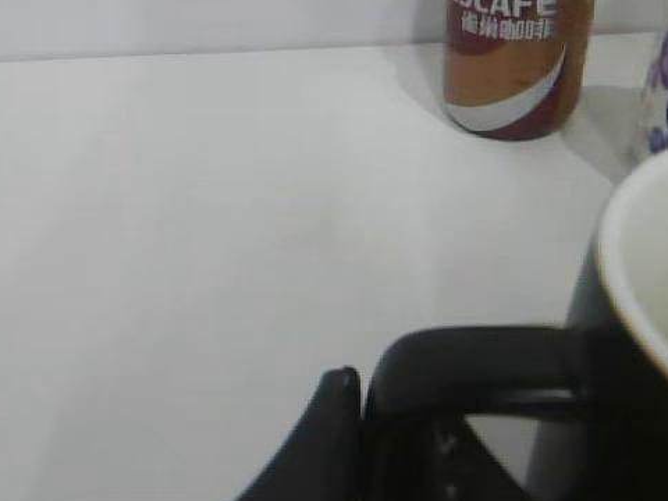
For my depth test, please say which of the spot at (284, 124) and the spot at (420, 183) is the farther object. spot at (284, 124)
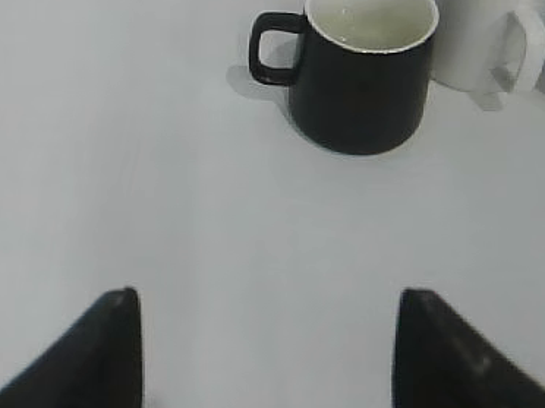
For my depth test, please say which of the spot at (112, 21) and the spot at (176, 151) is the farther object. spot at (112, 21)
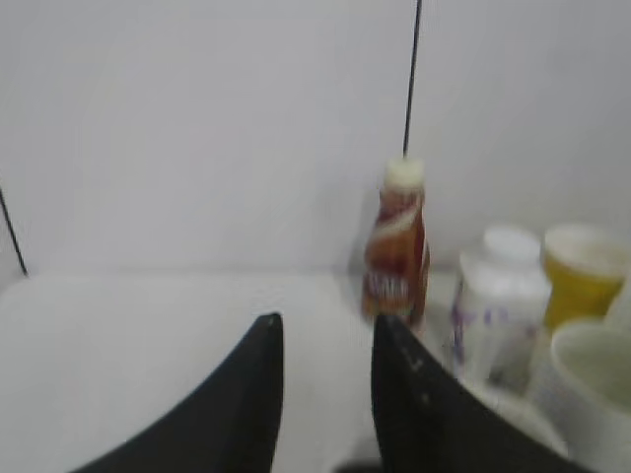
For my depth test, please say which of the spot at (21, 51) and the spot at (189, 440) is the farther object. spot at (21, 51)
